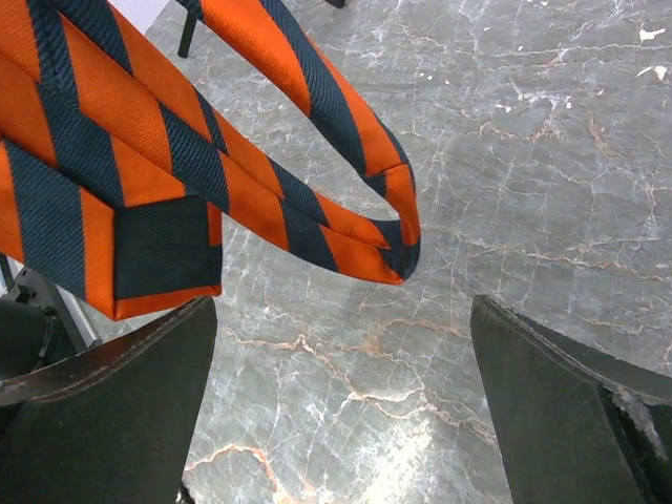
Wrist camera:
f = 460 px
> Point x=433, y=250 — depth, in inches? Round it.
It's 10 in away.
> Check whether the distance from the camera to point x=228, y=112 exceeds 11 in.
Yep.
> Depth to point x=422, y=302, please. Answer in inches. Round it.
The camera is 9 in from point x=422, y=302.
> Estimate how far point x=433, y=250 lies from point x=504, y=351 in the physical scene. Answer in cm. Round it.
Estimated: 13 cm.
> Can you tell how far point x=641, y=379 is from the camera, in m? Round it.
The depth is 0.08 m.
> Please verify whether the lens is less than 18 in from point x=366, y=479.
Yep.
